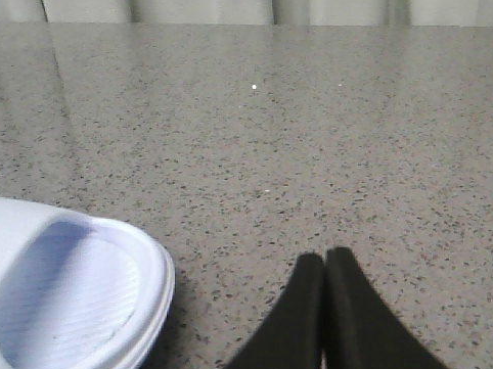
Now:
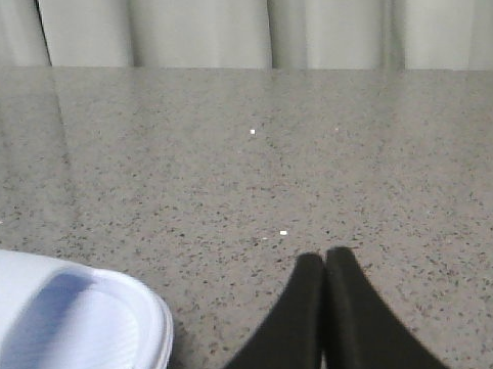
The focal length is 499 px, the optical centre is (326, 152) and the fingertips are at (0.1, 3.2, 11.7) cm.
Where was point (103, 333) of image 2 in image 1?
[104, 279]
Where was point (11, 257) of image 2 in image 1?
[9, 207]
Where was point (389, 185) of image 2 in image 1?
[393, 139]
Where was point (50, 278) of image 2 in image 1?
[48, 226]
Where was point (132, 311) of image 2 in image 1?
[133, 259]
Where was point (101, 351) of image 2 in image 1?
[102, 296]
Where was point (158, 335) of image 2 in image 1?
[158, 282]
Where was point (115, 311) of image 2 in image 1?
[115, 258]
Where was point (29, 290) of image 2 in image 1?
[25, 239]
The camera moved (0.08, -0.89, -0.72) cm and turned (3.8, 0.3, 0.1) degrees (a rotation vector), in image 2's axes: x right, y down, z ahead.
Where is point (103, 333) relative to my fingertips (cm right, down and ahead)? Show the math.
Same point in image 1: (104, 279)
Lens distortion: small
Corrected for the turn = (104, 279) rotated by (-3.8, -0.3, -0.1) degrees = (97, 316)
Shift in y = 316 − 333 = -17 px
Pixels from centre = 316 − 152 = 164 px
Depth = (focal length × move down − pixels from centre × move ahead) / shift = (499 × (-0.89) − 164 × (-0.72)) / (-17) = (-444.11 − (-118.08)) / (-17) = -326.03 / (-17) = 19.2 cm
Right of the camera ≈ -8.4 cm
Down from the camera ≈ 6.9 cm
From the fingertips = (right, down, depth) − fingertips = (-8.4, 6.9, 19.2) − (0.1, 3.2, 11.7) = (-8.5, 3.7, 7.5) cm
Would closing now pinch that exact spot? no
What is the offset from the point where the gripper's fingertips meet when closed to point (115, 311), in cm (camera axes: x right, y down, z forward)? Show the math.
Same point in image 1: (115, 258)
Lens distortion: small
Corrected for the turn = (115, 258) rotated by (-3.8, -0.3, -0.1) degrees = (109, 294)
Shift in y = 294 − 311 = -17 px
Pixels from centre = 294 − 152 = 142 px
Depth = (focal length × move down − pixels from centre × move ahead) / shift = (499 × (-0.89) − 142 × (-0.72)) / (-17) = (-444.11 − (-102.24)) / (-17) = -341.87 / (-17) = 20.1 cm
Right of the camera = (x − centre x) × depth / focal length = (115 − 326) × 20.1 / 499 = -8.5 cm
Down from the camera = (y − centre y) × depth / focal length = (311 − 152) × 20.1 / 499 = 6.4 cm
From the fingertips = (right, down, depth) − fingertips = (-8.5, 6.4, 20.1) − (0.1, 3.2, 11.7) = (-8.6, 3.2, 8.4) cm
Would closing now pinch that exact spot? no
